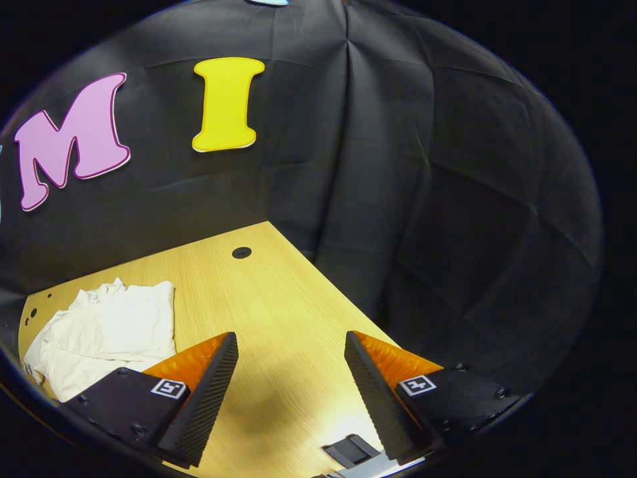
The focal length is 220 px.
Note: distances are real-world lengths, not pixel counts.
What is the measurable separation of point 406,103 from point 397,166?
0.786ft

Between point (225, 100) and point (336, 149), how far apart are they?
39.1cm

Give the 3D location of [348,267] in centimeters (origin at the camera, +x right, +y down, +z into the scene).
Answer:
(11.4, 12.0, 78.0)

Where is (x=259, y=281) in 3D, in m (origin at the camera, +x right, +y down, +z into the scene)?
(-0.131, 0.110, 0.459)

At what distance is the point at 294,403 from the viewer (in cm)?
22.4

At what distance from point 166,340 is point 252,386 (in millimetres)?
188

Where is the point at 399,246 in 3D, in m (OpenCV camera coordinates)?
(0.265, 0.026, 0.657)

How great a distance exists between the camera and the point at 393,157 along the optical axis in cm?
57.3

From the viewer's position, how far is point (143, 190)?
390 millimetres

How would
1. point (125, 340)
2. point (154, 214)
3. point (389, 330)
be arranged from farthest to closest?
point (389, 330), point (154, 214), point (125, 340)

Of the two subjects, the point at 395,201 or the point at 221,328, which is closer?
the point at 221,328

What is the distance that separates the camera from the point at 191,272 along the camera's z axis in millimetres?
466

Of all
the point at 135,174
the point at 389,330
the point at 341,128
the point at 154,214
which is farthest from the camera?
the point at 389,330

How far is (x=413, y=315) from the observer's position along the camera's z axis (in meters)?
0.644

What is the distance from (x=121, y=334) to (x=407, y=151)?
0.885 m

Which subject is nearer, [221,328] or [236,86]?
[221,328]

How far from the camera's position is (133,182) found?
35.8 centimetres

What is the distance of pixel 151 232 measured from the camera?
0.468 meters

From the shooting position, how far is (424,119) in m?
0.469

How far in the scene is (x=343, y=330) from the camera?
1.160 ft

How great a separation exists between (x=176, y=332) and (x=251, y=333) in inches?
6.01

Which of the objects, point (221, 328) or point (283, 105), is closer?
point (221, 328)

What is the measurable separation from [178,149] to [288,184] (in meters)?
0.371
